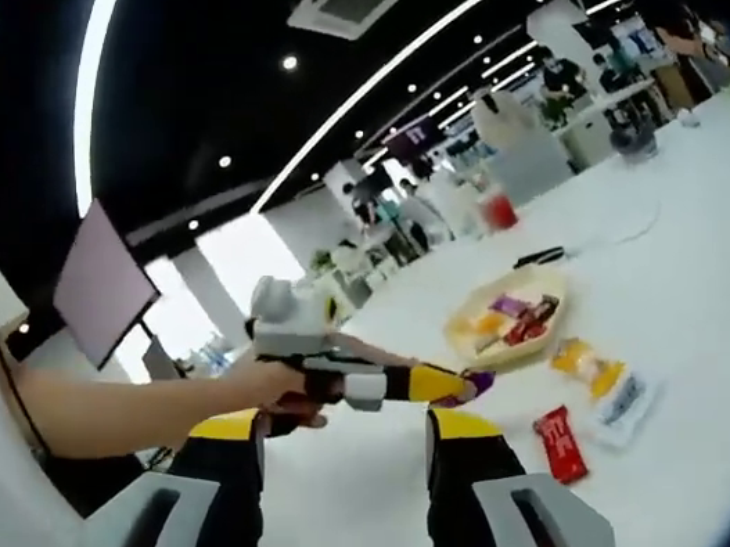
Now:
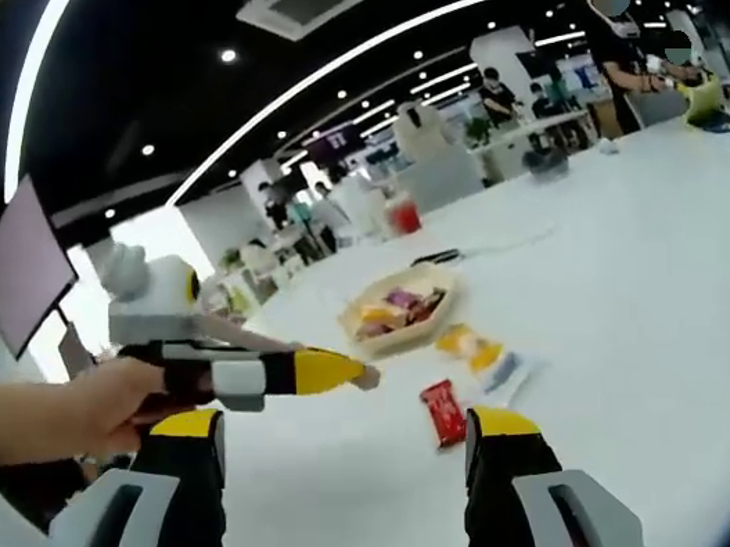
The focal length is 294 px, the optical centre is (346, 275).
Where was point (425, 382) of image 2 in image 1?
[540, 409]
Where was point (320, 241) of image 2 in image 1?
[410, 238]
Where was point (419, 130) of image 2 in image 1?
[497, 117]
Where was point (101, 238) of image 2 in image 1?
[187, 249]
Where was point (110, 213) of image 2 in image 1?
[193, 225]
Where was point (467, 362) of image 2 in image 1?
[586, 386]
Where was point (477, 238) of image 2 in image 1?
[578, 233]
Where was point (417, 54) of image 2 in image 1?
[477, 39]
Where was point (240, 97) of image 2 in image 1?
[310, 102]
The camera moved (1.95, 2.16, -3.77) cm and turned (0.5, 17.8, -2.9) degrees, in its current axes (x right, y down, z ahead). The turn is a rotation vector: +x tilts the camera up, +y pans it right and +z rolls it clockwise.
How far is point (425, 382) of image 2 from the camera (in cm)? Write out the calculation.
Match in image 1: (540, 409)
Lens distortion: too large to triangulate
Depth by eye ≈ 30.5 cm
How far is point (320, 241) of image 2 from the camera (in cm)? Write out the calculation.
Match in image 1: (410, 238)
Lens distortion: small
With the camera's turn undone = (410, 238) rotated by (-0.5, -17.8, 2.9) degrees = (319, 242)
Disparity in x = 319 - 320 = -1 px, too small to triangulate
Depth by eye ≈ 429.2 cm
